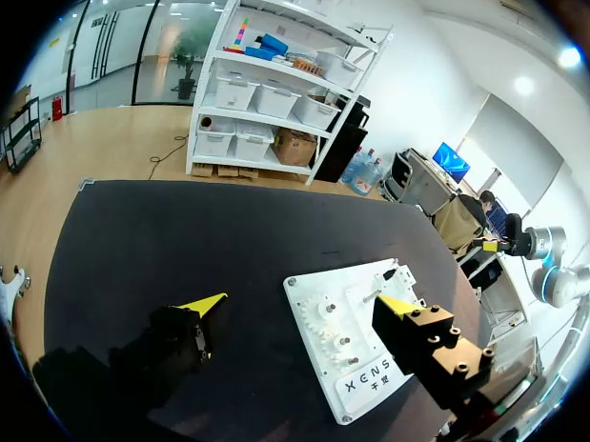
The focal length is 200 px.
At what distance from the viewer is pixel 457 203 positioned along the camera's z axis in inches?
60.20

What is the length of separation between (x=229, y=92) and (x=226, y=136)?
1.112ft

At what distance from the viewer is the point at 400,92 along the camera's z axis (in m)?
1.74

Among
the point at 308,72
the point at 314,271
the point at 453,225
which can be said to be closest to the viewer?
the point at 314,271

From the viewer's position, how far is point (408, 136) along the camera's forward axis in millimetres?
2246

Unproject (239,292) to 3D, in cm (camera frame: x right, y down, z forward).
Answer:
(-7.6, 9.8, 25.6)

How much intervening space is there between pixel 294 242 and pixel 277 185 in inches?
53.72

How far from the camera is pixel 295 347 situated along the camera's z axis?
23.2 centimetres

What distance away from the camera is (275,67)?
41.18 inches

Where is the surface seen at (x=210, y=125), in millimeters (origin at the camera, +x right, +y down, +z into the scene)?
(-594, -668, 1197)

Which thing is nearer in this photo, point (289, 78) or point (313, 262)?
point (313, 262)

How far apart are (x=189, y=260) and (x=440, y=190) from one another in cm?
296.8

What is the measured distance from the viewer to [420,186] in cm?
249.9

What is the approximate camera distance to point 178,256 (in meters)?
0.25

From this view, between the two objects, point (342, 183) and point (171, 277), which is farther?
point (342, 183)

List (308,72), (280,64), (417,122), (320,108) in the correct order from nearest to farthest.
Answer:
1. (280,64)
2. (308,72)
3. (320,108)
4. (417,122)

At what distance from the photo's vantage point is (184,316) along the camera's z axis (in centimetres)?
6.6

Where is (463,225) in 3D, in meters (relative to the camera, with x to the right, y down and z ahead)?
(1.647, 0.033, 1.453)

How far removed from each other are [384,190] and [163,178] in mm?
1610

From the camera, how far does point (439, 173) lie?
233.6 centimetres

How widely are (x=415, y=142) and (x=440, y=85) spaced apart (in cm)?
99.8

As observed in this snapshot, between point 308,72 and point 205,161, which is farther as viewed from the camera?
point 205,161

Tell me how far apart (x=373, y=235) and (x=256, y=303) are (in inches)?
13.91
